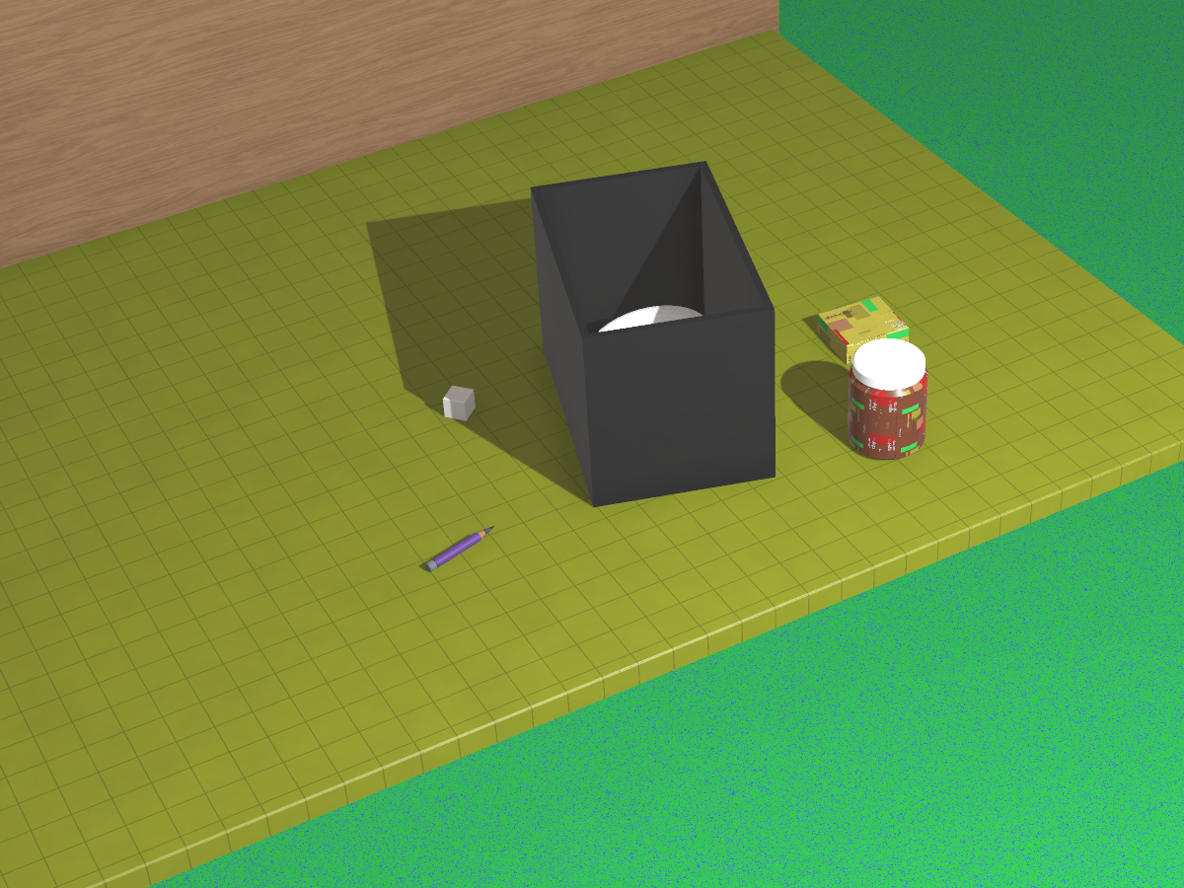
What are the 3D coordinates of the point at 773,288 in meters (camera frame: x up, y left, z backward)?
(0.186, -0.216, -2.828)

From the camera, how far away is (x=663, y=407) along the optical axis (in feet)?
8.072

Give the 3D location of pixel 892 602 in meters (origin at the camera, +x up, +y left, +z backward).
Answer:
(-0.236, -0.448, -3.531)

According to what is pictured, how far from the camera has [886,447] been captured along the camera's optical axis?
254.2cm

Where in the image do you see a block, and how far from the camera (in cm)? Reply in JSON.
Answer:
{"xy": [459, 403], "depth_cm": 264.0}

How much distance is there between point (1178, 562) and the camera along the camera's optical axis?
3568 mm

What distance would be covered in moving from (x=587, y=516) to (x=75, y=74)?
0.880m

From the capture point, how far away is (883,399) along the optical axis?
2.503 m

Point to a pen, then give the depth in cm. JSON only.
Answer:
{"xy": [456, 550], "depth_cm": 246.5}

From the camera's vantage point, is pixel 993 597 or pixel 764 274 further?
pixel 993 597

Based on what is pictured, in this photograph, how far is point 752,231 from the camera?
115.27 inches

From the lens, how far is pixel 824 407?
2.639m

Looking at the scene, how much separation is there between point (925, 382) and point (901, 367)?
0.105 feet

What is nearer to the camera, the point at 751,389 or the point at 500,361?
the point at 751,389

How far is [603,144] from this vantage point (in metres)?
3.109

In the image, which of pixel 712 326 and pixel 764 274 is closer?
pixel 712 326

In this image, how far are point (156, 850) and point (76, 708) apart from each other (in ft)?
0.711

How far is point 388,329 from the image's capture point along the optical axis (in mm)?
2803

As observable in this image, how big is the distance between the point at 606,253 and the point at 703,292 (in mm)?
135
